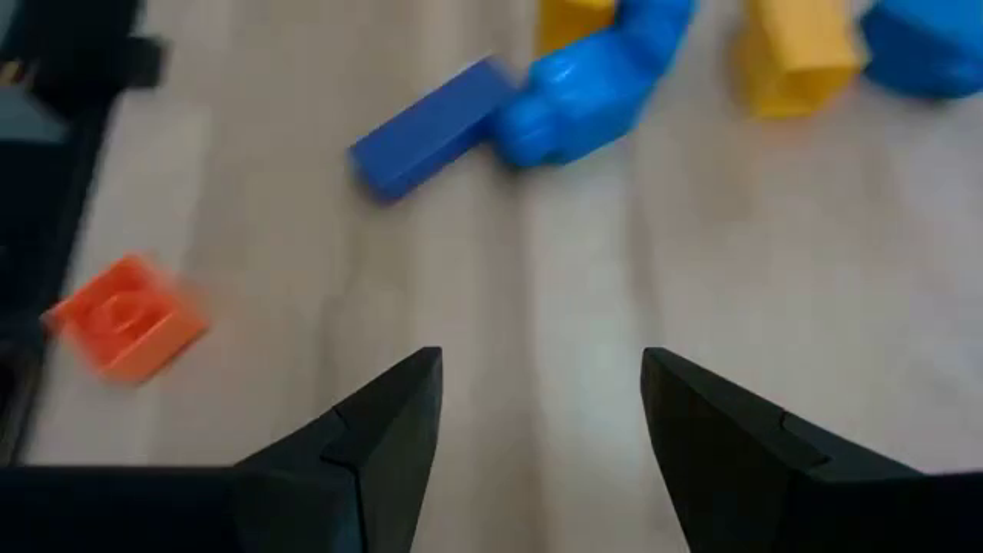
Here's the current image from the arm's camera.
If this photo were rotated 180 degrees, which side of the blue bar would the orange block @ (125, 317) be on: right or left? right
Were the wrist camera rolled upside down about its lens axis, would the blue block @ (595, 92) show up to the right or left of the blue bar? left
If I crop the image to keep only what lies right of the gripper, will the orange block @ (125, 317) still be in the crop? no
If the blue block @ (595, 92) were in the middle of the frame, which direction, left or right, would the camera turn to put the yellow block @ (794, 60) there instead? right
